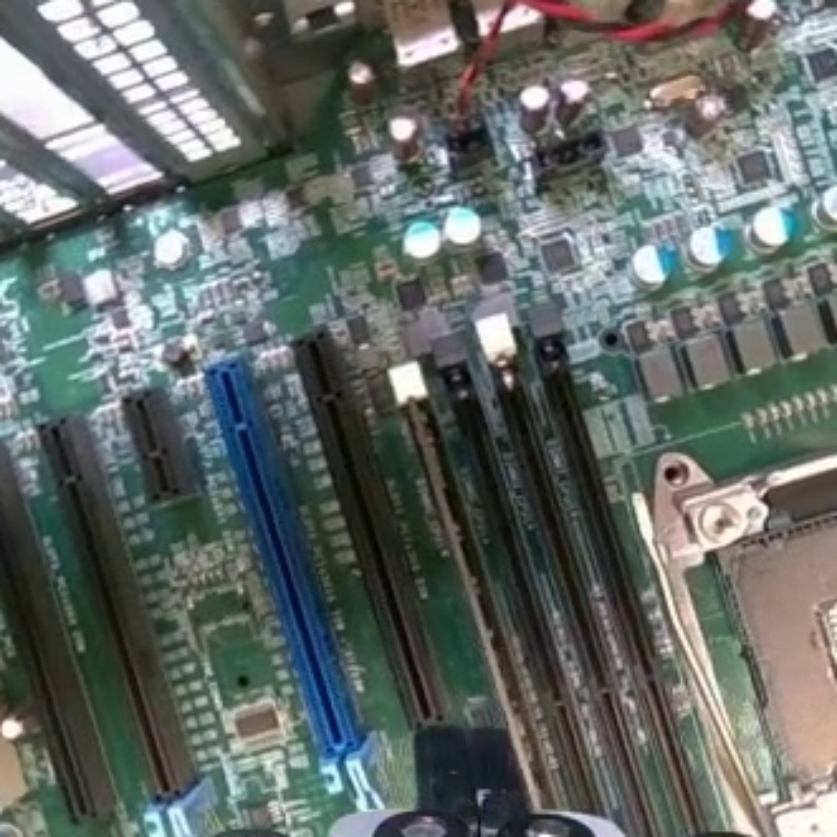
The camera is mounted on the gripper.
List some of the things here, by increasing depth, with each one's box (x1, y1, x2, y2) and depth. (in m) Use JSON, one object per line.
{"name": "black expansion slot", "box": [534, 334, 708, 834], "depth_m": 0.216}
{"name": "black memory slot", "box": [293, 331, 450, 728], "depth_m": 0.218}
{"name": "blue expansion slot", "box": [205, 357, 364, 761], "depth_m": 0.220}
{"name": "black memory slot", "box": [440, 364, 609, 814], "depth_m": 0.220}
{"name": "black expansion slot", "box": [121, 389, 200, 503], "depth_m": 0.220}
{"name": "black memory slot", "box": [405, 397, 566, 807], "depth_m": 0.222}
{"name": "black memory slot", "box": [38, 417, 197, 797], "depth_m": 0.222}

